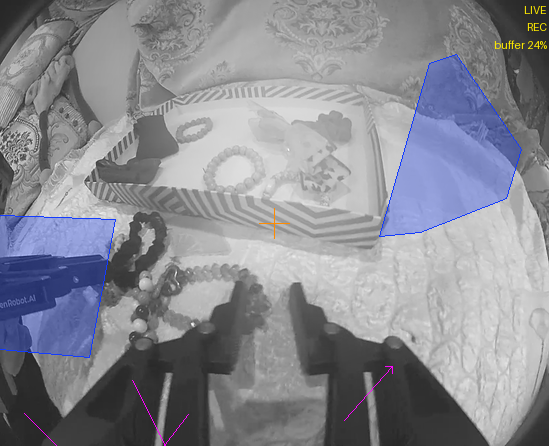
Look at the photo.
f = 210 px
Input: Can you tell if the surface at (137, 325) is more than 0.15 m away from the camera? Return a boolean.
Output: False
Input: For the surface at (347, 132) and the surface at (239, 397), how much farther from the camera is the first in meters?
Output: 0.109 m
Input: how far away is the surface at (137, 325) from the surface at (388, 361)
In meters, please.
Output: 0.132 m
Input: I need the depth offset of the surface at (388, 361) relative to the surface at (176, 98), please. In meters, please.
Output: -0.242 m
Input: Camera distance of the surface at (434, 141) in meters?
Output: 0.188 m
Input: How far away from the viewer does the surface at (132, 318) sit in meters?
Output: 0.111 m
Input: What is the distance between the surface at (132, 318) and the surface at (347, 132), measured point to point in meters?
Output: 0.255 m
